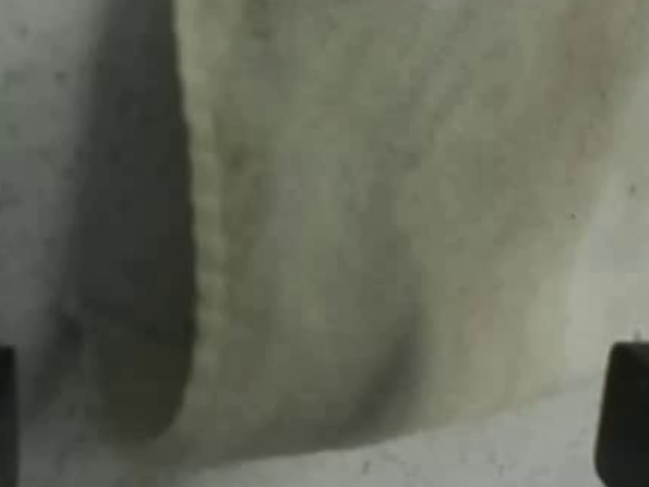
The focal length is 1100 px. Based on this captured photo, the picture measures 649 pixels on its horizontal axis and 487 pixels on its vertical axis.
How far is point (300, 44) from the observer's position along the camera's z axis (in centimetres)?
16.7

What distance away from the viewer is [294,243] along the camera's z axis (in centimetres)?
18.9

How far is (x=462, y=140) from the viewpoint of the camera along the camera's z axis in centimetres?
20.8

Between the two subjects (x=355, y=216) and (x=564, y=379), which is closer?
(x=355, y=216)

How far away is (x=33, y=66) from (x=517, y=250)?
0.13 metres

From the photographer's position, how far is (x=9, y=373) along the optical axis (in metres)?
0.14

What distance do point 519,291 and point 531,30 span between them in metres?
0.07

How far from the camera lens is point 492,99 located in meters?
0.21

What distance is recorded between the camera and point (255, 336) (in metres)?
0.19

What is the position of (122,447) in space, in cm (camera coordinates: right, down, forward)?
(-3.4, 3.5, 18.4)

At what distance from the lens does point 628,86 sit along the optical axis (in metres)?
0.24

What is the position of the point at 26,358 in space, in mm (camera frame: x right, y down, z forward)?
(-44, 17, 159)

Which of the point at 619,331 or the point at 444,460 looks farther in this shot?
the point at 619,331

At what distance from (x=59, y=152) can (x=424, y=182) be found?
81 millimetres

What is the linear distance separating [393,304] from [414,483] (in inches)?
2.53

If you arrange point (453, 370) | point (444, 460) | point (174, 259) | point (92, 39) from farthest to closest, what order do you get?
point (444, 460)
point (453, 370)
point (174, 259)
point (92, 39)

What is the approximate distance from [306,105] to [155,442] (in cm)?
6.2

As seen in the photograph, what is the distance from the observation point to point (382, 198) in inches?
7.87

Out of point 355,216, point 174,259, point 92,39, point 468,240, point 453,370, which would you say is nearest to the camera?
point 92,39

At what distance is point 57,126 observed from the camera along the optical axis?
142 mm

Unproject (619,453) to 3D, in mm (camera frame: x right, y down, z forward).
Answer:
(40, 30, 168)

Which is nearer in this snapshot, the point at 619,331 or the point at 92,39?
the point at 92,39

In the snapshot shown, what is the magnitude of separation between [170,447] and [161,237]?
0.136 feet
